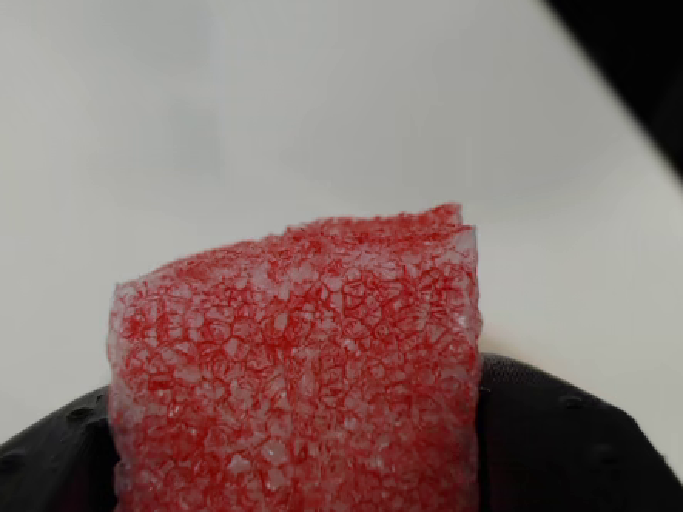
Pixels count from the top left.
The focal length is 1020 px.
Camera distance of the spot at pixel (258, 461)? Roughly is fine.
Looks like 10 centimetres.

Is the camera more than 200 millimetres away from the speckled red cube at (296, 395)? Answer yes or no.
no

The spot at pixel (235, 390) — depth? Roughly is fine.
The spot at pixel (235, 390) sits about 11 centimetres away.

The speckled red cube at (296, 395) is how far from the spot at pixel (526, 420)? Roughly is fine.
Roughly 2 centimetres.

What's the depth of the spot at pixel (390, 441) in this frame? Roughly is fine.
Roughly 11 centimetres from the viewpoint.

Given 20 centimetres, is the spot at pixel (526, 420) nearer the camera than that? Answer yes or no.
yes

